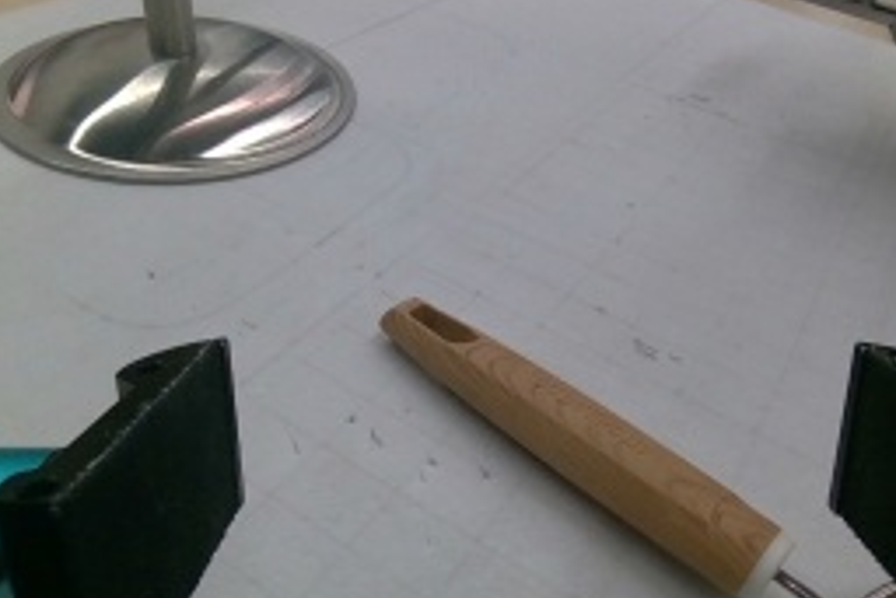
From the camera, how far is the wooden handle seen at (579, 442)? around 18.5 cm
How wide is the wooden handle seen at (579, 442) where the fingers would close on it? around 2.0 cm
